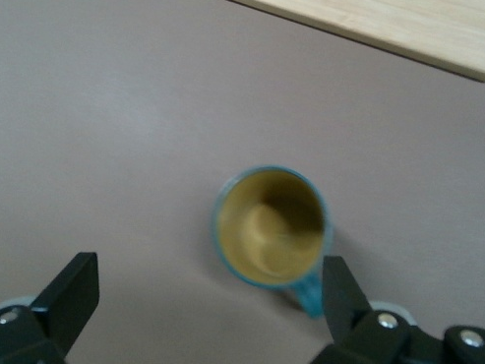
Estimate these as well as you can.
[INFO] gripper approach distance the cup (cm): 18.2
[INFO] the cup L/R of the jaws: right
